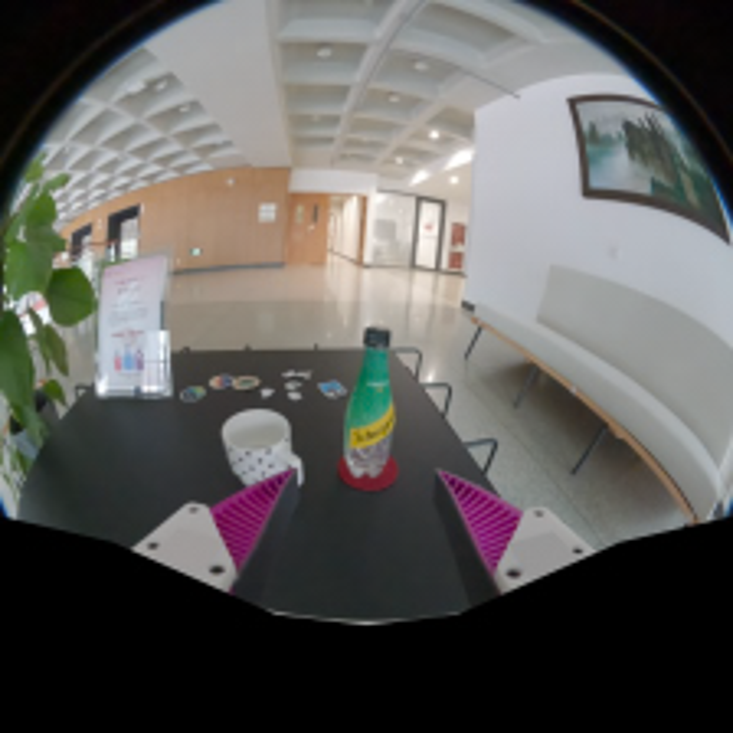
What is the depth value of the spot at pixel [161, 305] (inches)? 19.3
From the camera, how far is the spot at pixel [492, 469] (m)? 0.913
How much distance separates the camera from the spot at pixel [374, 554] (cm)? 27.6
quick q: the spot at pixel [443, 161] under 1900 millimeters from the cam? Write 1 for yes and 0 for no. 0
